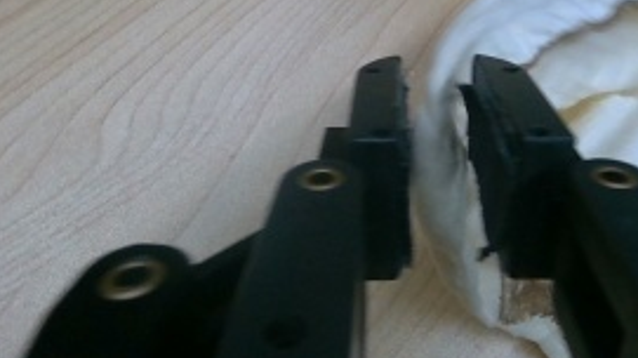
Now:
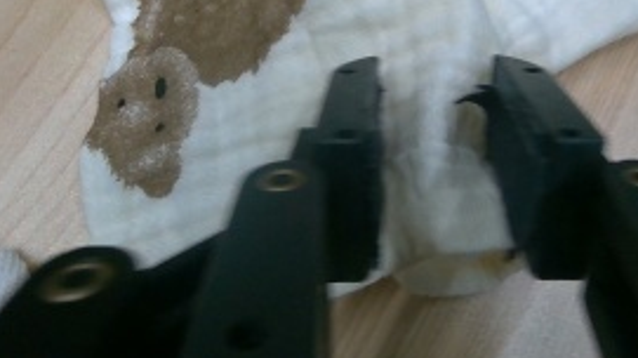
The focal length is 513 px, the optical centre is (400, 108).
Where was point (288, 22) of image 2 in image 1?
hidden
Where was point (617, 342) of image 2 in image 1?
on the gripper
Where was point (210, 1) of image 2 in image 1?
hidden
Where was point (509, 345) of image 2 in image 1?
out of view
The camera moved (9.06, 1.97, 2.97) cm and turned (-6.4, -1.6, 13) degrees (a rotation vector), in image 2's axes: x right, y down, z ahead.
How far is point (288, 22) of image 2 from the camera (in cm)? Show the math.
In image 1: hidden, so can't triangulate
Depth ≈ 11.0 cm
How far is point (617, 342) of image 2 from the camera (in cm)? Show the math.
In image 1: it moves with the camera, so can't triangulate
Depth ≈ 6.4 cm
